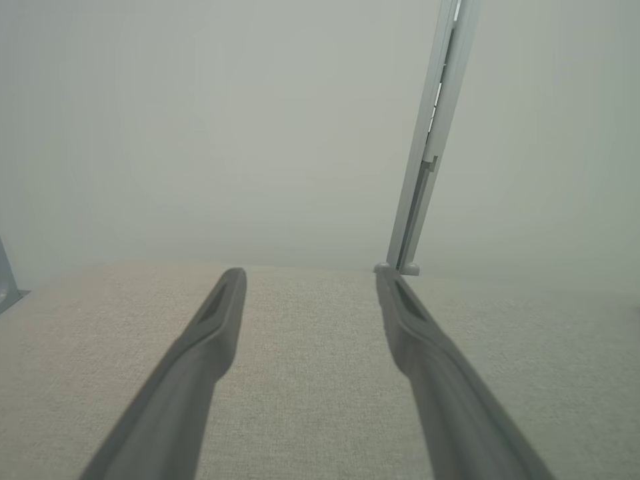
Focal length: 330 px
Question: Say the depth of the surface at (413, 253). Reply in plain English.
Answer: The depth of the surface at (413, 253) is 80.6 centimetres.

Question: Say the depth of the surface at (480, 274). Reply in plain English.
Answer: The depth of the surface at (480, 274) is 82.7 centimetres.

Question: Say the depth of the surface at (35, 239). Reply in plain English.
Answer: The depth of the surface at (35, 239) is 74.2 centimetres.

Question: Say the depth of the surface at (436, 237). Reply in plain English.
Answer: The depth of the surface at (436, 237) is 79.1 centimetres.

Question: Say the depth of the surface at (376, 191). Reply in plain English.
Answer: The depth of the surface at (376, 191) is 73.1 centimetres.

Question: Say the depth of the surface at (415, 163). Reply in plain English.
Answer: The depth of the surface at (415, 163) is 71.4 centimetres.

